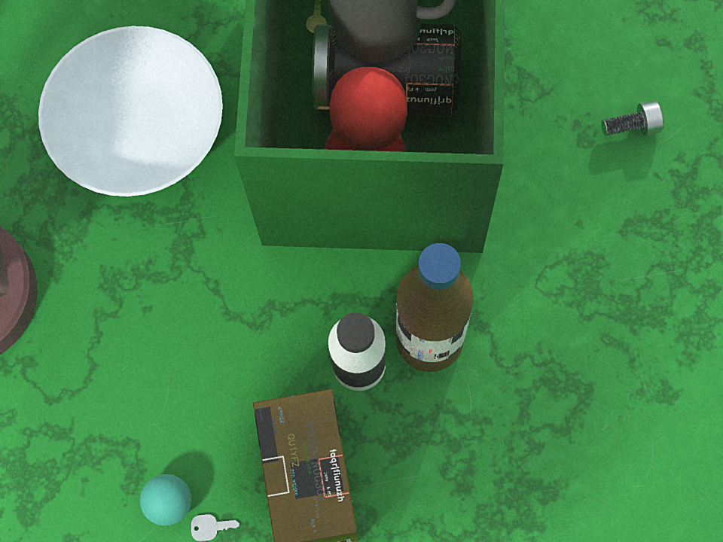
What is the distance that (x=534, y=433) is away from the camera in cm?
111.5

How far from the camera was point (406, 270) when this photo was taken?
115.9cm

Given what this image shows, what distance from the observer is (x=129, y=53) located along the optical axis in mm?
1203

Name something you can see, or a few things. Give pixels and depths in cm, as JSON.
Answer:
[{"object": "bolt", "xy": [640, 120], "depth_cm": 117.3}, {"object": "ball", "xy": [165, 500], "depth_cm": 106.2}]

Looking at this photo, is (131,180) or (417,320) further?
(131,180)

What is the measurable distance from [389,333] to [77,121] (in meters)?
0.35

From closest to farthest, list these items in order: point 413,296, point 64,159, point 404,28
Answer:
point 413,296, point 404,28, point 64,159

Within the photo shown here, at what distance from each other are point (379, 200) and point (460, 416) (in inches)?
8.40

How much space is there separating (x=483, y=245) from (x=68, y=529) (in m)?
0.44

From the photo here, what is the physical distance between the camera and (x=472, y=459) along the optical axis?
3.639 feet

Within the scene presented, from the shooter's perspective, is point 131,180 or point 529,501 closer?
point 529,501

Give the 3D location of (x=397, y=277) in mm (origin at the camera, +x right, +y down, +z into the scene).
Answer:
(32, 6, 1157)

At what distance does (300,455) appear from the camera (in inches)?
40.89

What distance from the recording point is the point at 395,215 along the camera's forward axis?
1.07 metres

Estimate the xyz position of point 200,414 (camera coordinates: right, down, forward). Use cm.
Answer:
(-14.1, 12.6, 112.5)

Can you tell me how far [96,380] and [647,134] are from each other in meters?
0.54

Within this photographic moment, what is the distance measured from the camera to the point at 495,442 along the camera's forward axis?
3.652ft

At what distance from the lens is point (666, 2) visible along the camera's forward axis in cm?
123.0
